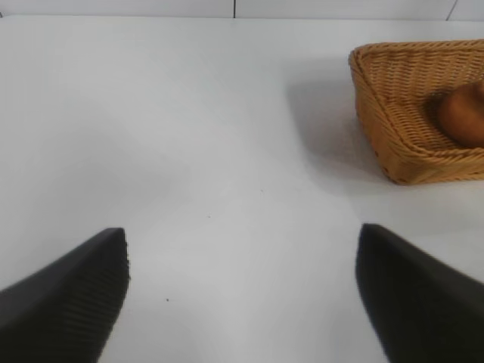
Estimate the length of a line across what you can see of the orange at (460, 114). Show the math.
True span ~ 7.5 cm
Edges: (460, 85), (460, 143)
Span in the image = 143 - 85 = 58 px
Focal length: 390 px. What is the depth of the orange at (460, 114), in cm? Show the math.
Depth = focal length * true span / span in the image = 390 * 7.5 / 58 = 50.4 cm
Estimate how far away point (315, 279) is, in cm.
38.2
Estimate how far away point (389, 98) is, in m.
0.541
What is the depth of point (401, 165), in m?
0.414
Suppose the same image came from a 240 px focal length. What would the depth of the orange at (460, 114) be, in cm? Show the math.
Depth = focal length * true span / span in the image = 240 * 7.5 / 58 = 31.0 cm
